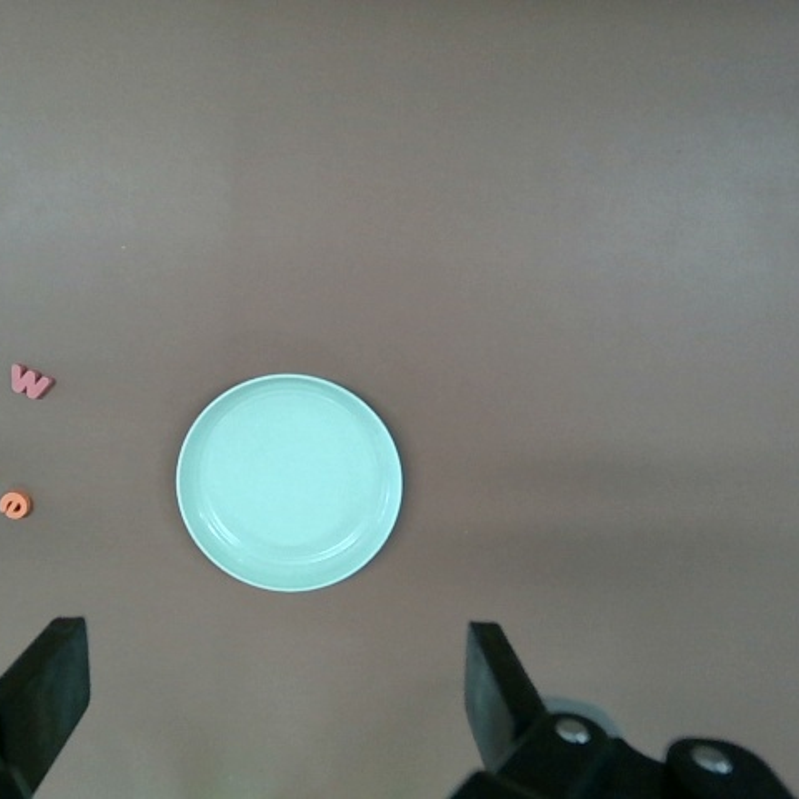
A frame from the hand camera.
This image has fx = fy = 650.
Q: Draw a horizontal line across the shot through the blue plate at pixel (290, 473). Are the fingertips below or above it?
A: below
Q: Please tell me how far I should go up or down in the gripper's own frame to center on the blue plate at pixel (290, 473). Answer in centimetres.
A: 5.3 centimeters down
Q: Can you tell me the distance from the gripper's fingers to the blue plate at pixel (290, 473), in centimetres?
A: roughly 42.1 centimeters
